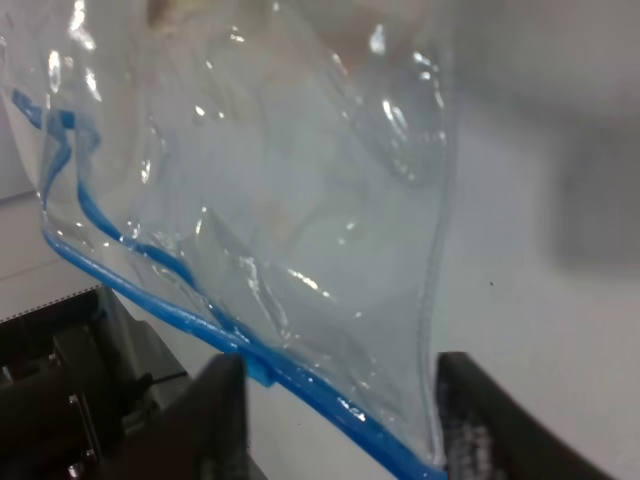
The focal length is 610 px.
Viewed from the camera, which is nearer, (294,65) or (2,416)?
(294,65)

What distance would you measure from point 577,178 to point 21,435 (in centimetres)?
54.6

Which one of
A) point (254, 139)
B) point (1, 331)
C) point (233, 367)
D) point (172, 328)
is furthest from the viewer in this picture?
point (1, 331)

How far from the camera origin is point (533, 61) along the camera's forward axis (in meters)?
0.119

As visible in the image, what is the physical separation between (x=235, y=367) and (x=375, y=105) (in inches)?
3.43

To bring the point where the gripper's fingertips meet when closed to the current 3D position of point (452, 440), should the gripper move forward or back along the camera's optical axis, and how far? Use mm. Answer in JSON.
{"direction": "back", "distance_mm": 32}

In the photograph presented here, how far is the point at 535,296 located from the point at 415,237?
36mm

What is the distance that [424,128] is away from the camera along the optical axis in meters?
0.152

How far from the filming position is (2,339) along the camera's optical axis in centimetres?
150.8

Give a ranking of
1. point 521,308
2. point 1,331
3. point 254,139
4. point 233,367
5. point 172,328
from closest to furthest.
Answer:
point 233,367
point 521,308
point 254,139
point 172,328
point 1,331

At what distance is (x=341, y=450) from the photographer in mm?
266

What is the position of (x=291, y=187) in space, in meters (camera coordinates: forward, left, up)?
(0.198, 0.010, 0.017)

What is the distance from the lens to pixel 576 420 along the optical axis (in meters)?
0.144

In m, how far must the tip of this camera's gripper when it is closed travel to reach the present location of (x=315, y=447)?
0.184

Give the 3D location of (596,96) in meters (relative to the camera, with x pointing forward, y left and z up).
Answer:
(0.111, -0.050, 0.026)

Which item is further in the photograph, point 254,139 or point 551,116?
point 254,139

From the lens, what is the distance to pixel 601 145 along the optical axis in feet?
0.374

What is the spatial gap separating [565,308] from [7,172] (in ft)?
2.925

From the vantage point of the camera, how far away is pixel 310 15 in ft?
0.567

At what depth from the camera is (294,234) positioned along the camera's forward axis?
7.88 inches

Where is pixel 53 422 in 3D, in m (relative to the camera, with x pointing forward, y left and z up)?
(0.545, 0.238, -0.161)

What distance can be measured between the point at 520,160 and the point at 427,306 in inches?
2.21

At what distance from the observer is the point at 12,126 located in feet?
2.478

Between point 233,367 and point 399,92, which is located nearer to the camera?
point 233,367

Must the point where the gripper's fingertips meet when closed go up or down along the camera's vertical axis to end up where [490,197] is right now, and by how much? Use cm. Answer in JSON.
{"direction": "up", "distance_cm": 4.0}

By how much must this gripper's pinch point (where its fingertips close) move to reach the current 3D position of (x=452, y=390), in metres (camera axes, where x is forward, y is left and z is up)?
(-0.019, -0.019, 0.005)

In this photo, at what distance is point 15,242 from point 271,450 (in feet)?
3.895
